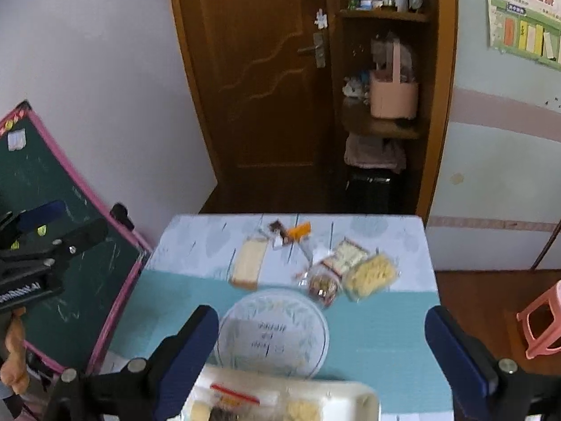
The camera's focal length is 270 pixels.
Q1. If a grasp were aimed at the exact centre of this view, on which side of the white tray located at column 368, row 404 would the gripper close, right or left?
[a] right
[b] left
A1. [b]

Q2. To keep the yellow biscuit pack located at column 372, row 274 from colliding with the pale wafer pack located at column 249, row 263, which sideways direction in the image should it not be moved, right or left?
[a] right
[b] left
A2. [b]

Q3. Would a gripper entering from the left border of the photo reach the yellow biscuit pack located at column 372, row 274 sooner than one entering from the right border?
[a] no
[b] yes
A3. [a]

